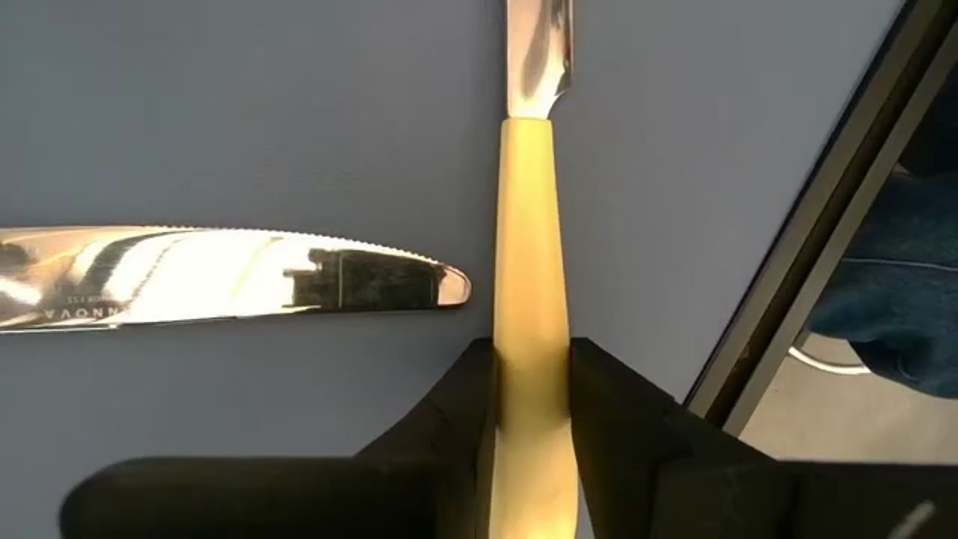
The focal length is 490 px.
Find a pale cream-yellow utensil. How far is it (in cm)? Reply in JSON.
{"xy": [533, 472], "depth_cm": 9.5}
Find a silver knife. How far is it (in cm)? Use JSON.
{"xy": [92, 277], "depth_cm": 8.7}
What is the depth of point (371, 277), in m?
0.096
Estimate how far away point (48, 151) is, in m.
0.086
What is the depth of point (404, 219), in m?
0.097
